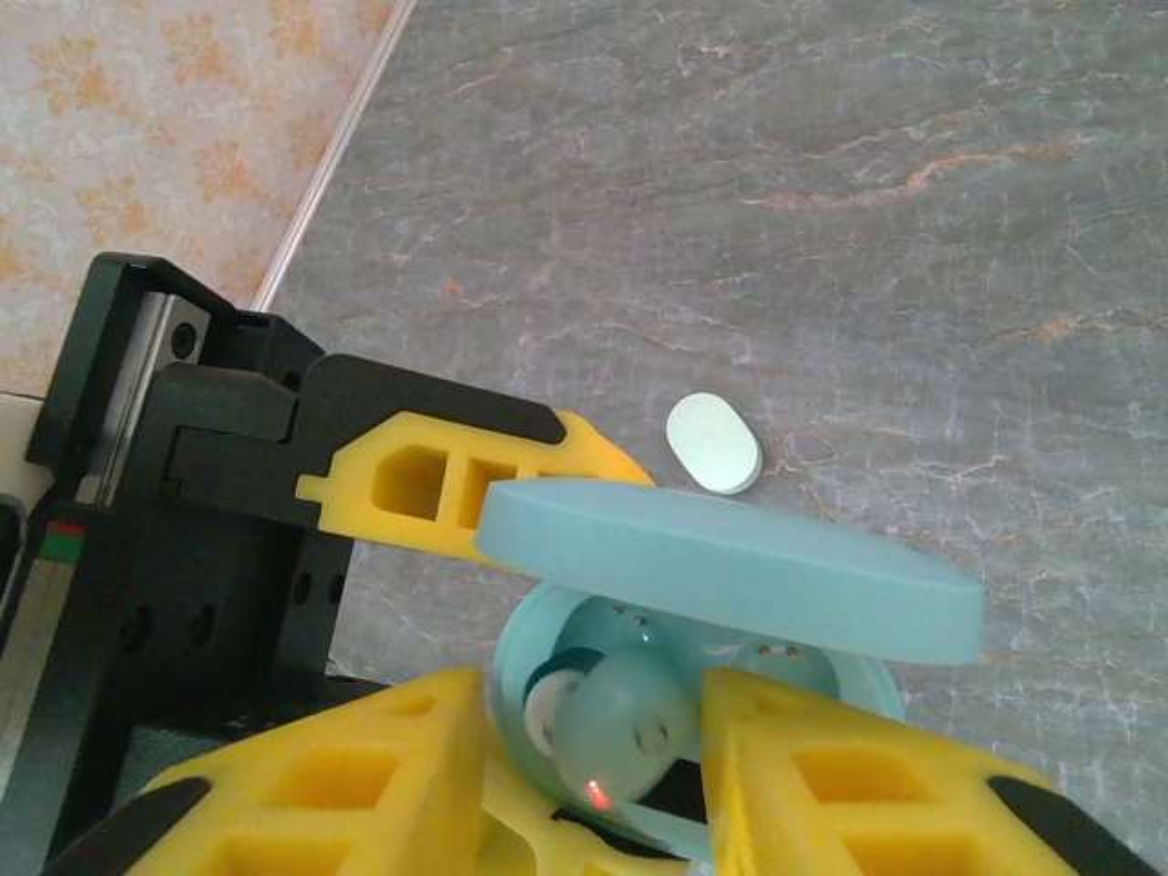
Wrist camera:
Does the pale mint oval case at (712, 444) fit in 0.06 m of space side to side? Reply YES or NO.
YES
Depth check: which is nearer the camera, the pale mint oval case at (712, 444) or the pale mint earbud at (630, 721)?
pale mint earbud
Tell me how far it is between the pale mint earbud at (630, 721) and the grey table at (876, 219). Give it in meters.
0.385
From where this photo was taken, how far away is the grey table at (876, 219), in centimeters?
40.7
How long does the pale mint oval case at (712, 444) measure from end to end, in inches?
2.4
